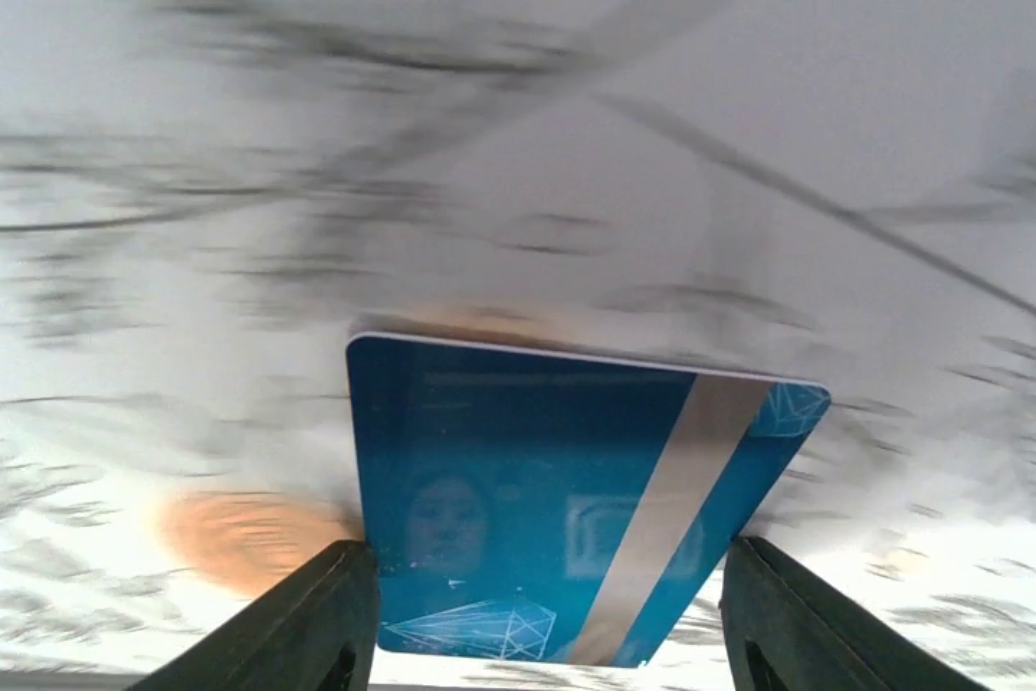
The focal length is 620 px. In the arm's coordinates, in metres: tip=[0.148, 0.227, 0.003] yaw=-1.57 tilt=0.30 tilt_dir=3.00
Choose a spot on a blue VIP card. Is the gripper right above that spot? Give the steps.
Blue VIP card: pixel (569, 471)
Where the gripper would land: (556, 557)
Offset right in the picture ≈ 0.002 m
Offset up in the picture ≈ 0.023 m
Picture right, in the arm's axes = (cos(yaw), sin(yaw)) = (cos(-1.57), sin(-1.57)) = (0.001, -1.000)
Picture up, in the arm's axes = (-sin(yaw), cos(yaw)) = (1.000, 0.001)
Move = offset right × picture right + offset up × picture up = 0.002 × (0.001, -1.000) + 0.023 × (1.000, 0.001) = (0.023, -0.002) m
Goal = tip + move = (0.148, 0.227) + (0.023, -0.002) = (0.171, 0.225) m
Length of the move = √(0.023² + (-0.002)²) = 0.023 m
Lined up (within 0.02 m)? 0.023 ≥ 0.02, so no
